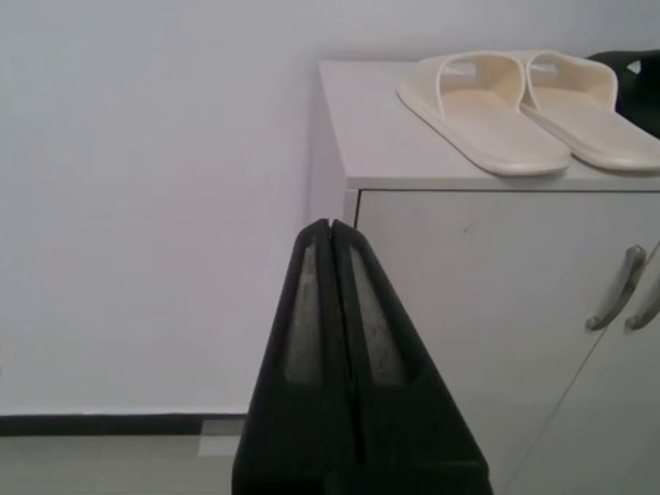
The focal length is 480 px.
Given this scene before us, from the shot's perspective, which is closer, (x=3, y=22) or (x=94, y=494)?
(x=3, y=22)

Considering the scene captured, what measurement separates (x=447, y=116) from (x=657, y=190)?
0.449 ft

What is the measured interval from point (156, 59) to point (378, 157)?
0.279m

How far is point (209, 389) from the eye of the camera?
736 millimetres

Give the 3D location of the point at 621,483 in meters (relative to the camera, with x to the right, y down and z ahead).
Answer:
(0.329, 0.270, 0.562)

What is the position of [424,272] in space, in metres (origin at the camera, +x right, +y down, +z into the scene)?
(0.062, 0.017, 0.326)

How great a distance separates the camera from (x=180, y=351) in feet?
2.227

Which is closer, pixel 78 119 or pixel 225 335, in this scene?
pixel 78 119

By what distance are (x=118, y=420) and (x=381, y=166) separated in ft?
2.226

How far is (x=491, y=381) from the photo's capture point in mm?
414

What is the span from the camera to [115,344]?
2.146 ft

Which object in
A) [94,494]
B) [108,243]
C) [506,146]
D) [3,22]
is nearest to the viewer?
[506,146]

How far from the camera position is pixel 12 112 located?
1.495ft

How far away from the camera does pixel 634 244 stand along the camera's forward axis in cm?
33.8

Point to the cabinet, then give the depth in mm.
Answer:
[485, 310], 358 mm

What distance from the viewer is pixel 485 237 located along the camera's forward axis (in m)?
0.316

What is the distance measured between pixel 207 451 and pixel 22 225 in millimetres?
468

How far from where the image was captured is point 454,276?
33.2 centimetres
